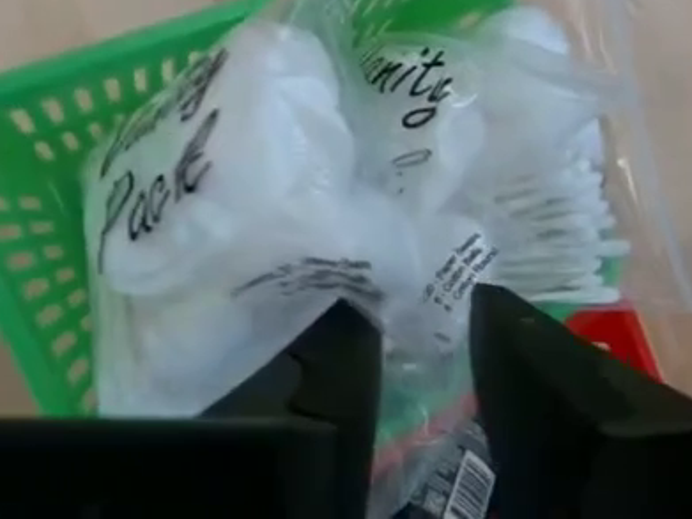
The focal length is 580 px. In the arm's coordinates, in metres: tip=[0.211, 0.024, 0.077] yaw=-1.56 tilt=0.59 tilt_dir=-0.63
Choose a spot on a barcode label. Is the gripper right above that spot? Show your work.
Barcode label: at (471, 489)
Where the gripper would land: (407, 298)
Offset right in the image: about 0.047 m
Offset up in the image: about -0.063 m
Image right, in the arm's axes = (cos(yaw), sin(yaw)) = (cos(-1.56), sin(-1.56)) = (0.011, -1.000)
Image up, in the arm's axes = (-sin(yaw), cos(yaw)) = (1.000, 0.011)
Move = offset right * image right + offset up * image up = 0.047 * (0.011, -1.000) + (-0.063) * (1.000, 0.011) = (-0.062, -0.048) m
Target = tip + move = (0.211, 0.024) + (-0.062, -0.048) = (0.149, -0.024) m
Distance to move = sqrt((-0.062)^2 + (-0.048)^2) = 0.078 m
Lined up (within 0.02 m)? 0.078 >= 0.02, so no
